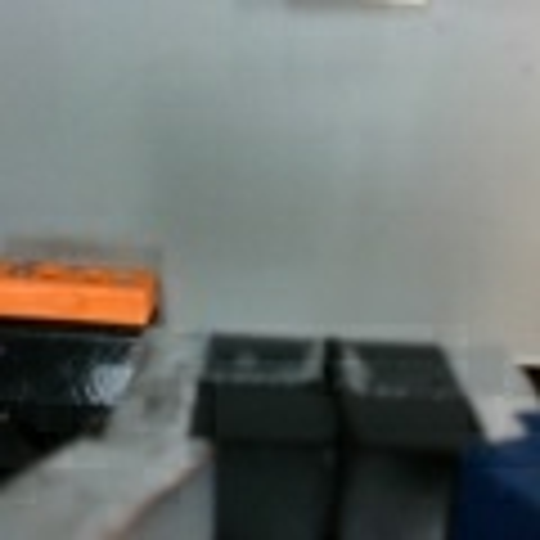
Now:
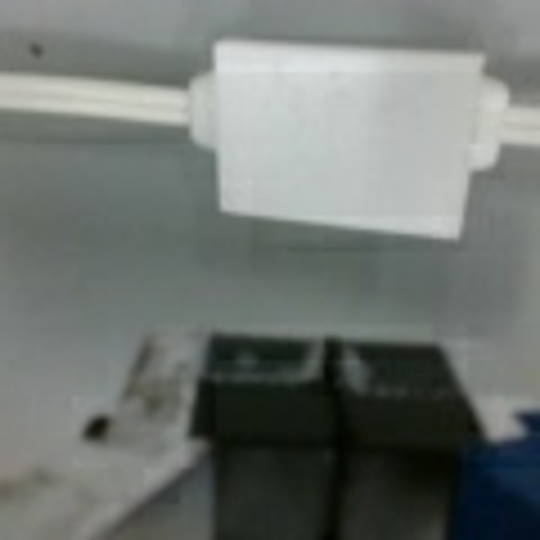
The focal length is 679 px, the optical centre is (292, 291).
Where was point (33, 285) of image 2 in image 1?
[110, 71]
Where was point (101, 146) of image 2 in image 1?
out of view
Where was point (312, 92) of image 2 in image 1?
out of view
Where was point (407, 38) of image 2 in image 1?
out of view
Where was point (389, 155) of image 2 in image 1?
out of view
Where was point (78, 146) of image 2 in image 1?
out of view
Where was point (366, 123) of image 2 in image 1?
out of view
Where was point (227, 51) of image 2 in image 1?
out of view
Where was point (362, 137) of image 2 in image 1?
out of view
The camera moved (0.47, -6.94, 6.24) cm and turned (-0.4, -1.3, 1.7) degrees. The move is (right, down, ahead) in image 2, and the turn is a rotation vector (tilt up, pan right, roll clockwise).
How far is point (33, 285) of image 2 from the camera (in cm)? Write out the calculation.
Same point in image 1: (110, 71)
Lens distortion: small
Corrected for the turn = (110, 71) rotated by (0.4, 1.3, -1.7) degrees = (120, 72)
Parallax in y = 72 - 285 = -213 px
Pixels from centre = 72 - 291 = -219 px
Depth = (focal length * move down - pixels from centre * move ahead) / parallax = (679 * (-6.94) - (-219) * 6.24) / (-213) = (-4712.26 - (-1366.56)) / (-213) = -3345.7 / (-213) = 15.7 cm
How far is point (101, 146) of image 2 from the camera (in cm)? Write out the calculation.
Same point in image 1: out of view, so can't triangulate
Depth by eye ≈ 14.5 cm
